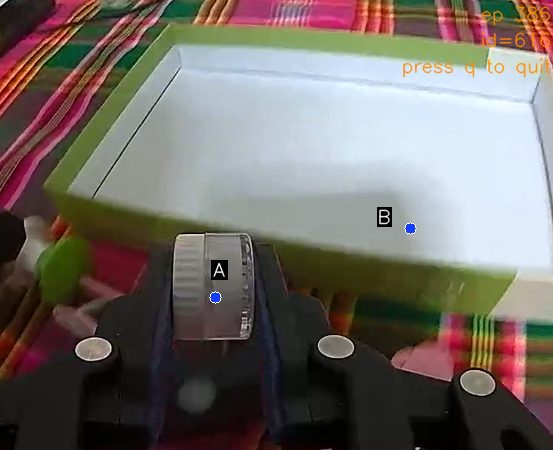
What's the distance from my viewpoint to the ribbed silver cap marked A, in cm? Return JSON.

{"result_cm": 10.6}

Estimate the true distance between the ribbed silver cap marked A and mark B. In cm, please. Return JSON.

{"result_cm": 13.2}

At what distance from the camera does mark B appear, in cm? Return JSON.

{"result_cm": 21.3}

